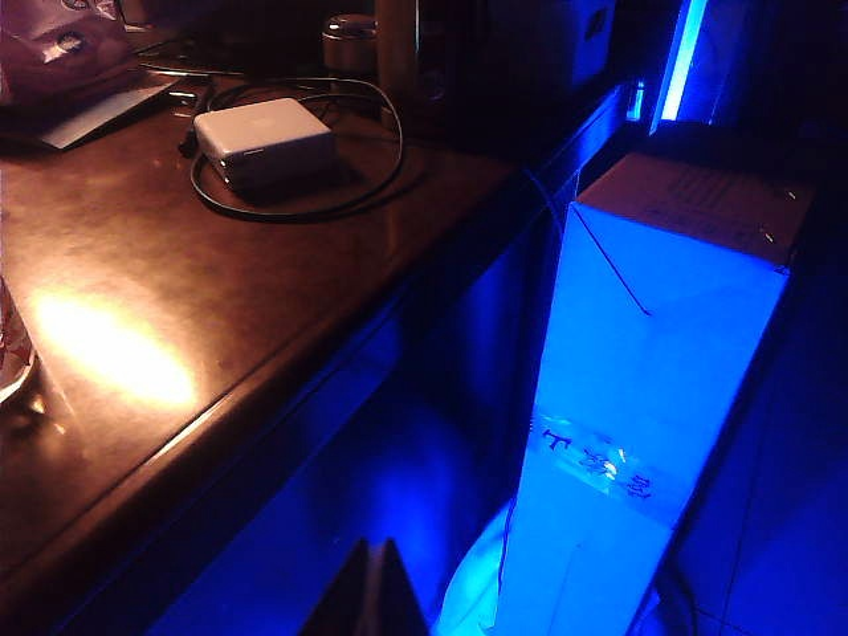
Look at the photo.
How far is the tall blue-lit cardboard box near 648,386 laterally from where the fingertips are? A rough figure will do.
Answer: Close to 14 centimetres right.
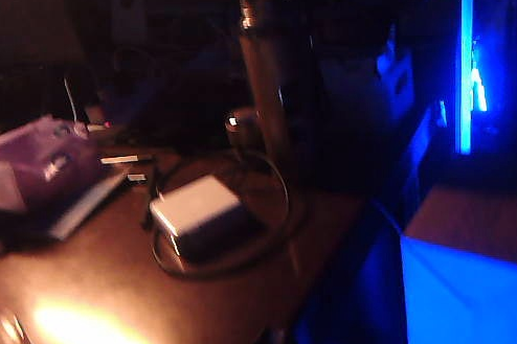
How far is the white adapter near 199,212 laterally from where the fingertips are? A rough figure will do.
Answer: Close to 13 centimetres left.
